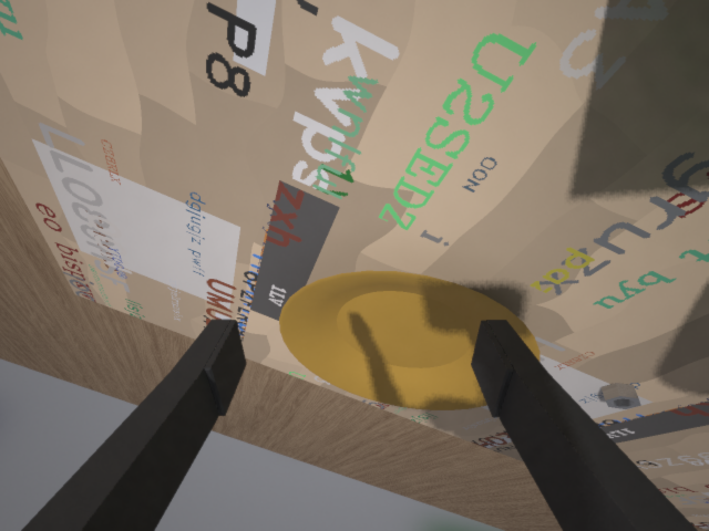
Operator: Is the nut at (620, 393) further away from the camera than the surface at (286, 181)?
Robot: yes
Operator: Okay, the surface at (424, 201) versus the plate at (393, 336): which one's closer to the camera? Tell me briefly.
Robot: The surface at (424, 201), it seems.
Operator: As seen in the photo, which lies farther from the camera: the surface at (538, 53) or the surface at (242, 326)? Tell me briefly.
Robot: It would be the surface at (242, 326).
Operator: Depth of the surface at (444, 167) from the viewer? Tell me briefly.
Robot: That's 0.144 m.
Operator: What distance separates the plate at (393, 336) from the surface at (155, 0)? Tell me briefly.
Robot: Straight line: 0.225 m.
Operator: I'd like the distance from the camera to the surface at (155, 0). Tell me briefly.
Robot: That's 0.122 m.
